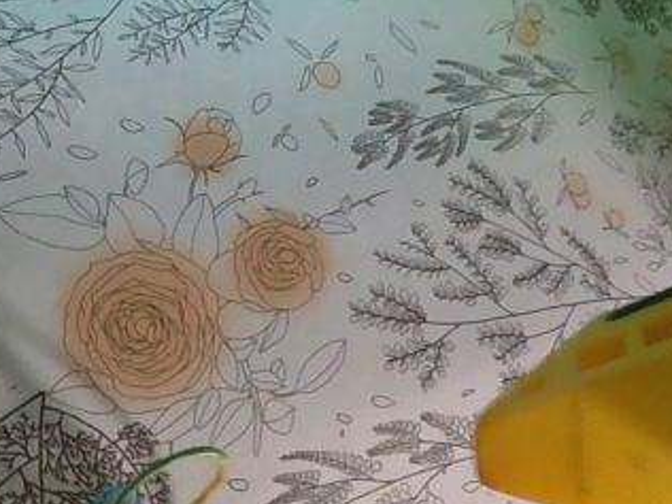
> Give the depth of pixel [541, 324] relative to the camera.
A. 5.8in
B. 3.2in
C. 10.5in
C. 10.5in
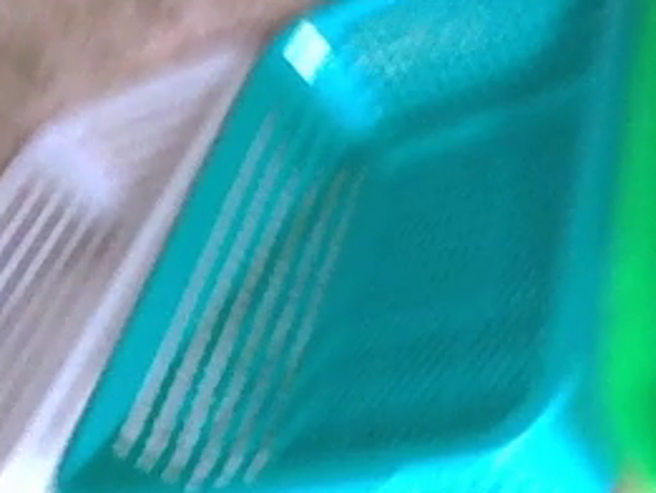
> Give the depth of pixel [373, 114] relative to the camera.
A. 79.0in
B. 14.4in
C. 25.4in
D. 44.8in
C. 25.4in
